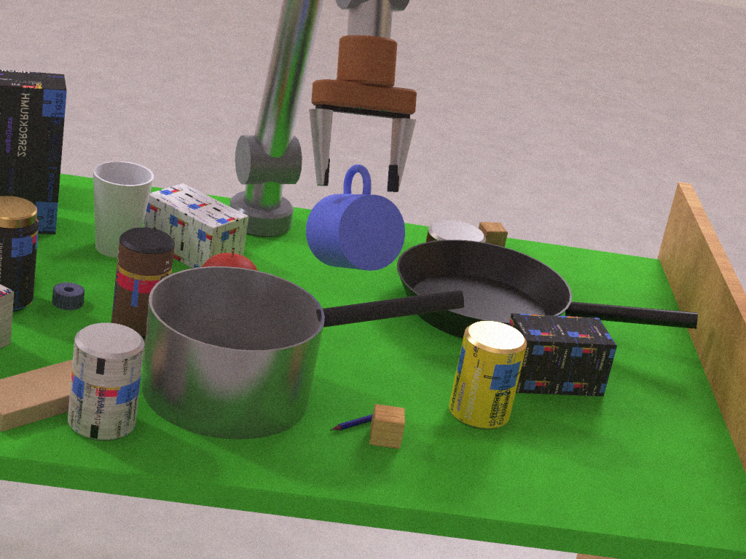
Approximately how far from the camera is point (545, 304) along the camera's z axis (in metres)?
2.126

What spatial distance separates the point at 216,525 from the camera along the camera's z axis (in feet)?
8.946

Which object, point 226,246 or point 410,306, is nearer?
point 410,306

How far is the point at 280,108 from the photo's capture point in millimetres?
2106

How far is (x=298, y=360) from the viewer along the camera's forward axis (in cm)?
170.9

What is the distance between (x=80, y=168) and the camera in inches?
157.39

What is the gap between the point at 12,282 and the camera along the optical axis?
1.865m

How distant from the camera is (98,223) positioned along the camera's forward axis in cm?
204.9

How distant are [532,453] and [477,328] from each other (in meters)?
0.159

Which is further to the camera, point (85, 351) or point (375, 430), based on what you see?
point (375, 430)

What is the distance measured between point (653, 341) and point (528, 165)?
246.9cm

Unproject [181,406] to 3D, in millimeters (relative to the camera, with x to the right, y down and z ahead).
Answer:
(-212, 141, 1710)

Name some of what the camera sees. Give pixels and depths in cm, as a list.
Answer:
- pot [245, 321]: 186.7 cm
- cube [494, 233]: 226.3 cm

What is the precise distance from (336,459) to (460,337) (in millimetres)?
363

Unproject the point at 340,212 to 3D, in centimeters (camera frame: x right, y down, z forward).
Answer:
(-3.8, -7.9, 183.6)

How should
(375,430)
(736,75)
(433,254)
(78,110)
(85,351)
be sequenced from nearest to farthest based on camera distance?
(85,351), (375,430), (433,254), (78,110), (736,75)

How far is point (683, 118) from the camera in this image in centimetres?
514.9

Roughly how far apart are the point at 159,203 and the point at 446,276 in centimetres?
41.3
